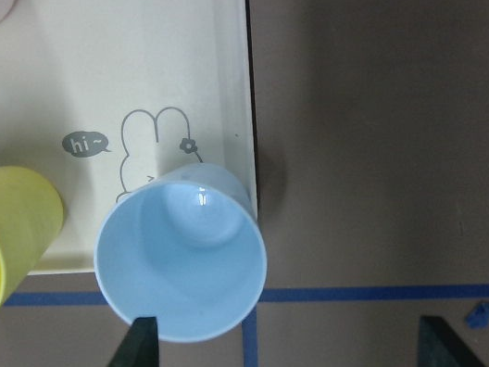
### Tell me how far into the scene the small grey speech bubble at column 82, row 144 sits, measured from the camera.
approximately 23.7 centimetres

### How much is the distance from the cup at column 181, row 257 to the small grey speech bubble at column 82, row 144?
approximately 8.3 centimetres

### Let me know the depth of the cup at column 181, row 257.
approximately 24.1 centimetres

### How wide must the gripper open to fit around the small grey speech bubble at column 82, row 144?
approximately 1.4 centimetres

